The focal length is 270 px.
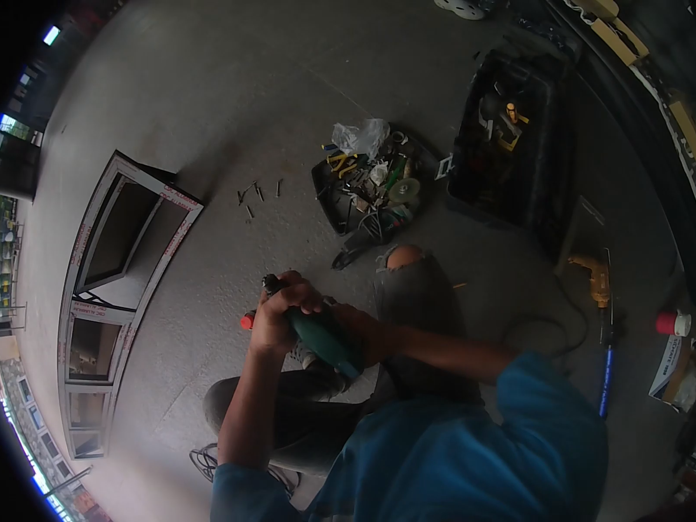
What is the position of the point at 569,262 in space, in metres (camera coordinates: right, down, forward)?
(0.759, 0.002, 0.684)

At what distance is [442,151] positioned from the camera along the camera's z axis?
759 mm

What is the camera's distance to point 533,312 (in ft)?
2.373

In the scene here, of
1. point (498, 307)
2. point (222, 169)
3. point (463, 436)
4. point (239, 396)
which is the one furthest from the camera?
point (222, 169)

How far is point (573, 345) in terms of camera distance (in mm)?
699

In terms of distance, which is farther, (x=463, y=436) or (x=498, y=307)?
(x=498, y=307)

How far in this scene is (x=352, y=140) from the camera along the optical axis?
2.131 feet

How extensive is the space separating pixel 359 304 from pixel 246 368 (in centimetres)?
50.6

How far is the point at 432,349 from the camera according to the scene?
0.410 metres

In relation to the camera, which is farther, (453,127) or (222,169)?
(222,169)

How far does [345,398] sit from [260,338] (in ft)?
1.939

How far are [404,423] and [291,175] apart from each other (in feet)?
2.514

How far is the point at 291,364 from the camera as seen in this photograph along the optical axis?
2.649ft

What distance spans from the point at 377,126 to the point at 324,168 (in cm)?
20.7

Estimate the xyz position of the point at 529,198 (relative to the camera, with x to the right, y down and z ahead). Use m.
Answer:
(0.493, -0.179, 0.595)

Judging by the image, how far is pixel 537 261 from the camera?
2.345ft

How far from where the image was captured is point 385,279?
51.6cm

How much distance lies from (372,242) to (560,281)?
0.667m

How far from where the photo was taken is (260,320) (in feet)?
0.996

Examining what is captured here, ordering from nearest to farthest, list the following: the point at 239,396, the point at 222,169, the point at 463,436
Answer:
the point at 463,436
the point at 239,396
the point at 222,169

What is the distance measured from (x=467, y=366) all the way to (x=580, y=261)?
0.719 m

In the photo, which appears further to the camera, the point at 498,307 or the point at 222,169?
the point at 222,169

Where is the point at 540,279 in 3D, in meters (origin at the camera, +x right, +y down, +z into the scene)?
(0.634, 0.059, 0.718)
